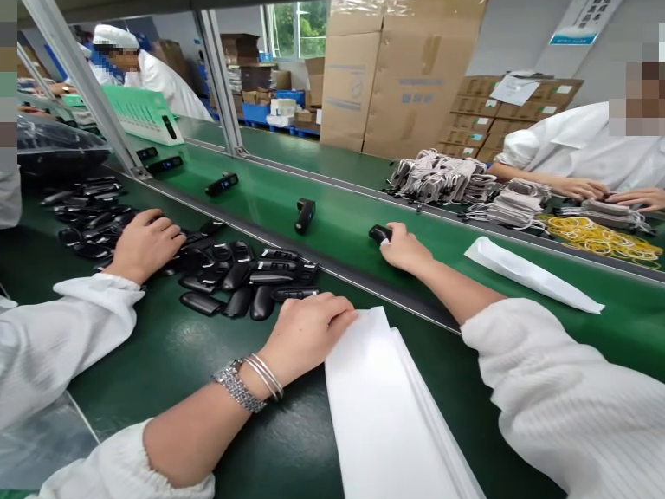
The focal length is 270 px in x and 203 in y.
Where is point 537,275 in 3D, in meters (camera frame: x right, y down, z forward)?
(0.332, 0.055, 0.449)

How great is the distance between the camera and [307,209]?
614mm

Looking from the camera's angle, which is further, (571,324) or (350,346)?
(571,324)

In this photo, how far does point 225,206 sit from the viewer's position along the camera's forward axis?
2.129 ft

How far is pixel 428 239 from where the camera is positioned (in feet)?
1.962

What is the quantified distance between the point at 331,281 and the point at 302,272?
0.050 m

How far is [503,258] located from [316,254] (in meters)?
0.321

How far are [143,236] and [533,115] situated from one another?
124.01 inches

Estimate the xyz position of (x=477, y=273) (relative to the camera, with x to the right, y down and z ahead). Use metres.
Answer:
(0.258, 0.056, 0.492)

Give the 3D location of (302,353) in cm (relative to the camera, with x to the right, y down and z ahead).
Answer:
(-2.9, 13.1, 25.5)

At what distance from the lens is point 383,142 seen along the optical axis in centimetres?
112.8

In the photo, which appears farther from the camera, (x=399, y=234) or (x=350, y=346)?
(x=399, y=234)

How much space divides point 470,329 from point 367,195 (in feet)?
1.774

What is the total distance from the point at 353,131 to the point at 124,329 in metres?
1.163

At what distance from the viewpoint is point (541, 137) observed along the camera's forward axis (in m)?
0.843

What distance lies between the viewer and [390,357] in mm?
309

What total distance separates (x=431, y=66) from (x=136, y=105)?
1084mm

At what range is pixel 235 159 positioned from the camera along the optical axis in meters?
1.020

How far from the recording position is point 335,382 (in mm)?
280

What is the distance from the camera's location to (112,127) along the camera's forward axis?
0.662 meters
